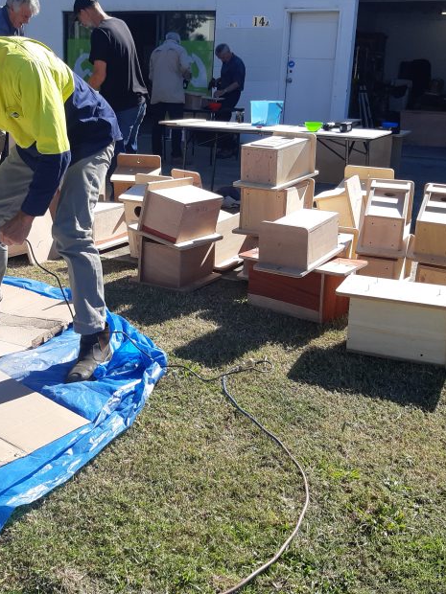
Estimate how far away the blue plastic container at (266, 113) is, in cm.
810.9
